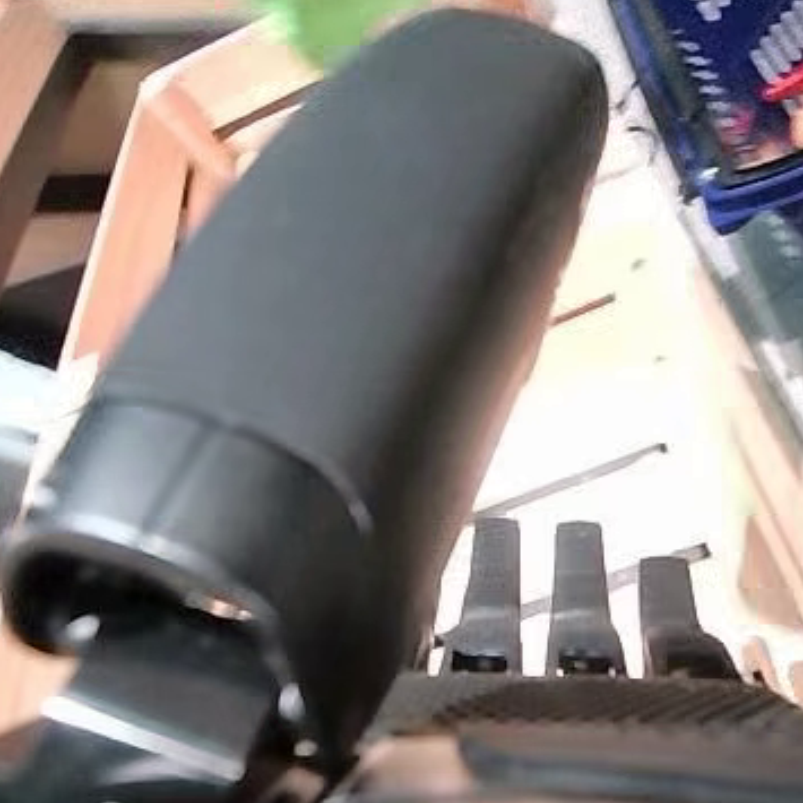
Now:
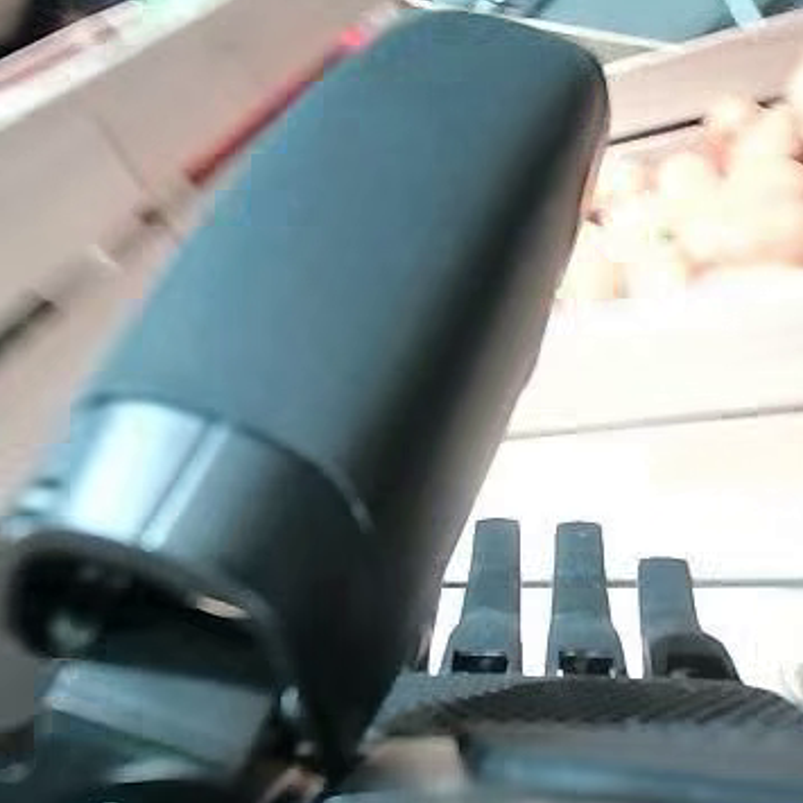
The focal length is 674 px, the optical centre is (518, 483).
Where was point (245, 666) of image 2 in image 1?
on the gripper
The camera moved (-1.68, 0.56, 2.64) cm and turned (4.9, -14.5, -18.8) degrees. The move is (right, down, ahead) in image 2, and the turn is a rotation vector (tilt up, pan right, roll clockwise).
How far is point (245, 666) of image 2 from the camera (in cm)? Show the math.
Same point in image 1: it moves with the camera, so can't triangulate
Depth by eye ≈ 5.6 cm
